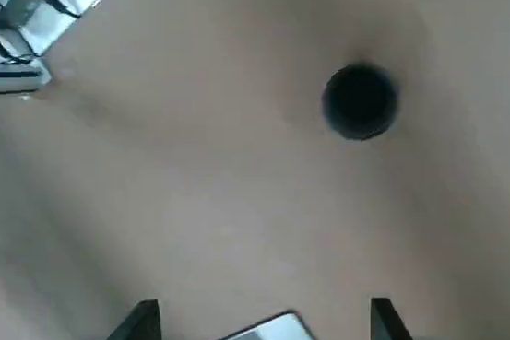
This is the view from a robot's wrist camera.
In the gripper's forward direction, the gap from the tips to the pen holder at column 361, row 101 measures 36 centimeters.
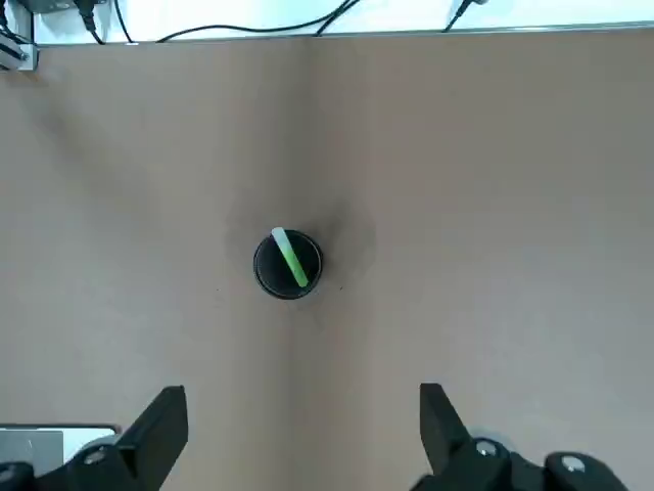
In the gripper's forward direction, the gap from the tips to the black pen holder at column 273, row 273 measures 36 centimeters.
